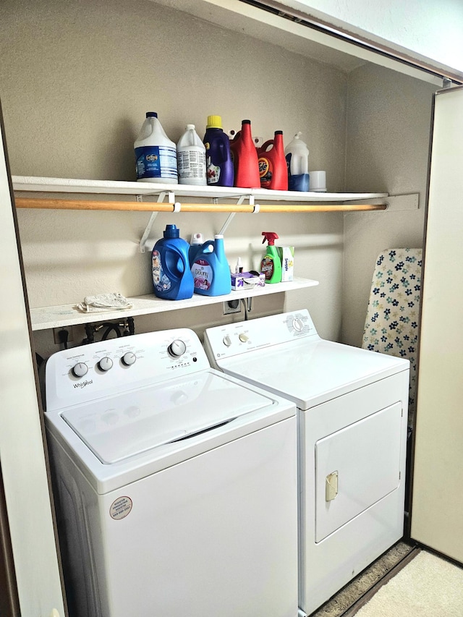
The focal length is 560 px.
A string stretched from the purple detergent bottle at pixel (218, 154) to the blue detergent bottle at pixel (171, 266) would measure 0.5 m.
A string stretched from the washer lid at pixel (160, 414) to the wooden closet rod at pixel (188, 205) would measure 0.8 m.
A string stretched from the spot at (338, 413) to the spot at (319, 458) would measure 0.2 m.
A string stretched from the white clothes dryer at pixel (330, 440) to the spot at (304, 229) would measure 1.2 m.
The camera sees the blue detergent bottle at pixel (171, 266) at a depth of 2.1 m.
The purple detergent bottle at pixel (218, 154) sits 2.2 m from the camera.
